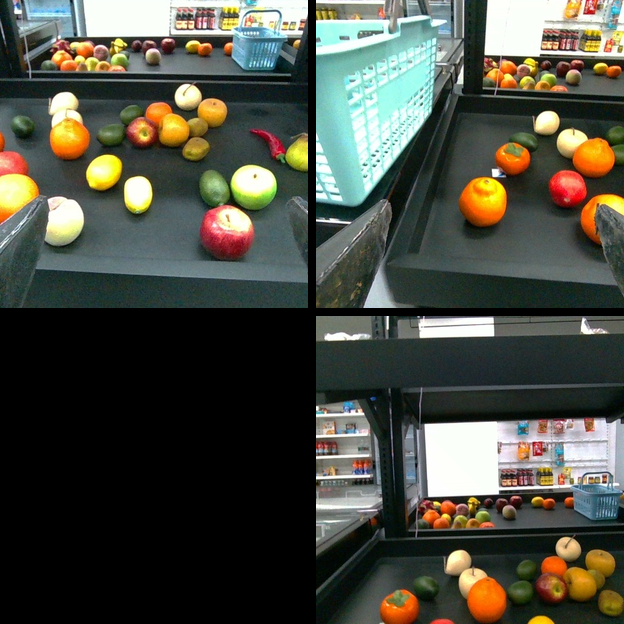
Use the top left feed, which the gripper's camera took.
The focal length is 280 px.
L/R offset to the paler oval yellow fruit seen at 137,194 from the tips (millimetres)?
Left 19 mm.
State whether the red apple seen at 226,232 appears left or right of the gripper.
Right.
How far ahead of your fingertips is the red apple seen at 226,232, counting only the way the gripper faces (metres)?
Roughly 0.218 m.
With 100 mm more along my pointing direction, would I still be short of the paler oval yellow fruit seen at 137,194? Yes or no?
Yes.
